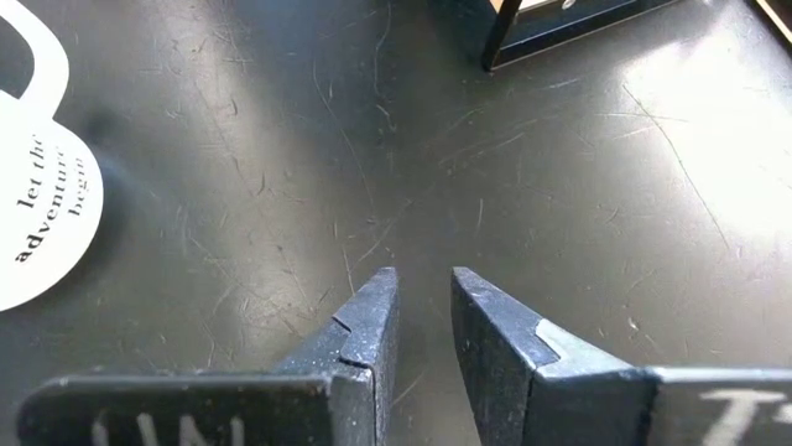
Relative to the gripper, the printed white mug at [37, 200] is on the left.
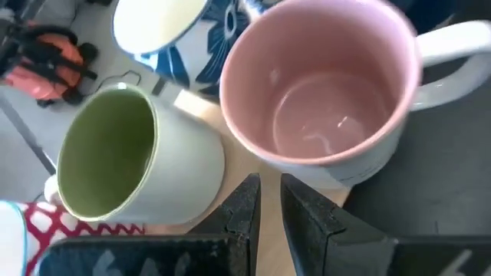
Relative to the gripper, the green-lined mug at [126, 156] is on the left.
